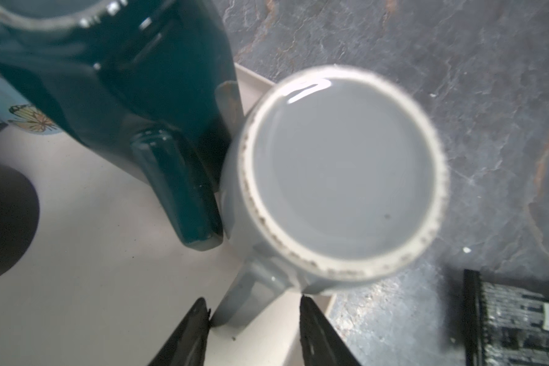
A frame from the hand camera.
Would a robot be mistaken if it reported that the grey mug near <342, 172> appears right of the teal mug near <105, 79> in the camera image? no
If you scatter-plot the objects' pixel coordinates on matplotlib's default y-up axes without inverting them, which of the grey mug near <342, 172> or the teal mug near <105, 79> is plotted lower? the teal mug
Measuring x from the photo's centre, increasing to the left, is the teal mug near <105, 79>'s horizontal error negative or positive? positive
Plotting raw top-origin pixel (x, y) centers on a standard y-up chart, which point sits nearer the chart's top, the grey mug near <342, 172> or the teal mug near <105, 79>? the grey mug
